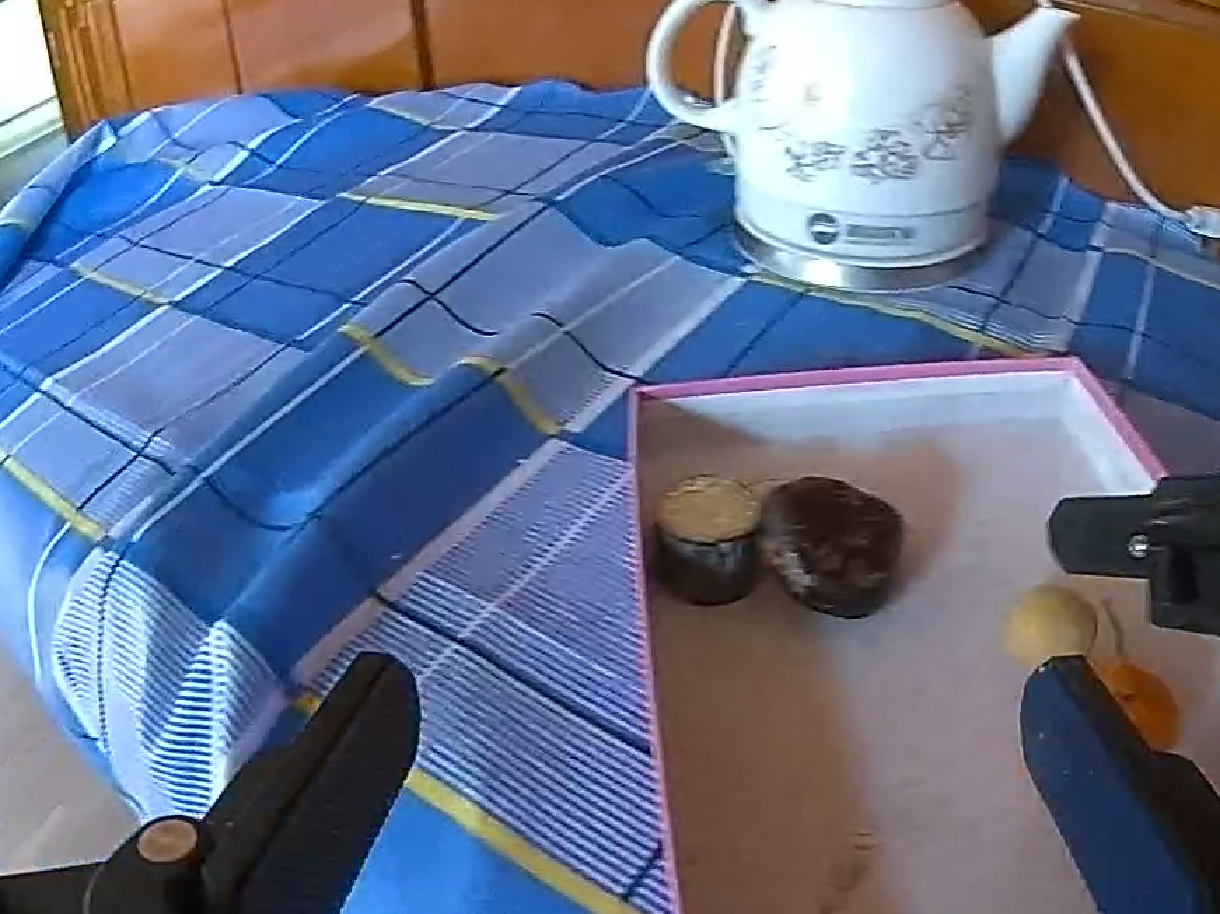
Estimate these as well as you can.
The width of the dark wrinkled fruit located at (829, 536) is 0.046 m.
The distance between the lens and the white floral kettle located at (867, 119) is 0.400 m.
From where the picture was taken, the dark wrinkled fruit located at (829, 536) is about 0.265 m away.
